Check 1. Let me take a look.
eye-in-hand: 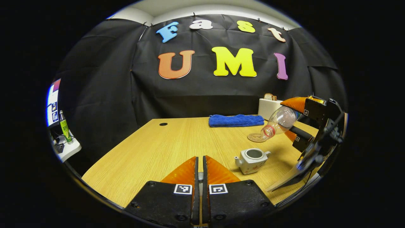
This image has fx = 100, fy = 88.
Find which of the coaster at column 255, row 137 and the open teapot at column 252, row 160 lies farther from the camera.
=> The coaster.
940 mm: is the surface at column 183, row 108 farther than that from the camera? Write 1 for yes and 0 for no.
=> 0
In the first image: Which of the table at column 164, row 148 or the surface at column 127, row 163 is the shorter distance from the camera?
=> The surface at column 127, row 163.
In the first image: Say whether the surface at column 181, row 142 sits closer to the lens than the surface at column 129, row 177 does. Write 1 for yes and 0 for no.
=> 0
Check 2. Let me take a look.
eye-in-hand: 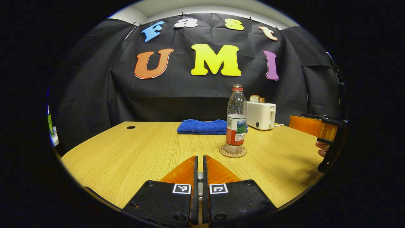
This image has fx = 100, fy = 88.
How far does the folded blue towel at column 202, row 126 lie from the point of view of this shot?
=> 458 mm.
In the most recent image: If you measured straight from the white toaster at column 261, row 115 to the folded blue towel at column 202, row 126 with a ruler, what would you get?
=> 292 mm.
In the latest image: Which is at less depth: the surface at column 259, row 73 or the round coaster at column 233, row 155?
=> The round coaster at column 233, row 155.
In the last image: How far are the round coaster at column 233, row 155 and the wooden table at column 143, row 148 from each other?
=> 286 mm.
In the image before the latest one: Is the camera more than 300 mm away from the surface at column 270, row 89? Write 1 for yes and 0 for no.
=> 1
